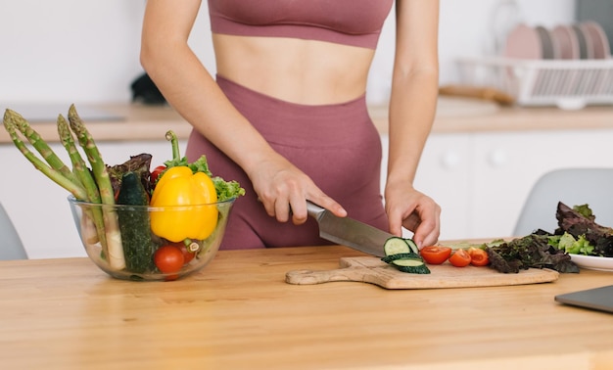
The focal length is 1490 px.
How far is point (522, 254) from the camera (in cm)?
229.4
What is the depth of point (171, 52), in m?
2.529
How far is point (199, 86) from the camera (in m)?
2.512
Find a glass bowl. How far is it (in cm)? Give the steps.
Location: (151, 237)
Endpoints: (80, 237), (221, 239)
Apparent span = √((221 − 80)² + (239 − 237)²) = 141 px
True span ≈ 20.7 cm
Distance from the camera = focal length × true span ÷ apparent span = 1490 × 20.7 ÷ 141 = 218.7 cm
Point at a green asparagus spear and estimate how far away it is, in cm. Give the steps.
Location: (102, 187)
Endpoints: (72, 105), (123, 267)
Apparent span = √((123 − 72)² + (267 − 105)²) = 170 px
True span ≈ 24.9 cm
Distance from the camera = focal length × true span ÷ apparent span = 1490 × 24.9 ÷ 170 = 218.2 cm
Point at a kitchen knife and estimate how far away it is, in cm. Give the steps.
Location: (349, 231)
Endpoints: (306, 209), (384, 252)
Apparent span = √((384 − 306)² + (252 − 209)²) = 89 px
True span ≈ 14.0 cm
Distance from the camera = focal length × true span ÷ apparent span = 1490 × 14.0 ÷ 89 = 234.4 cm
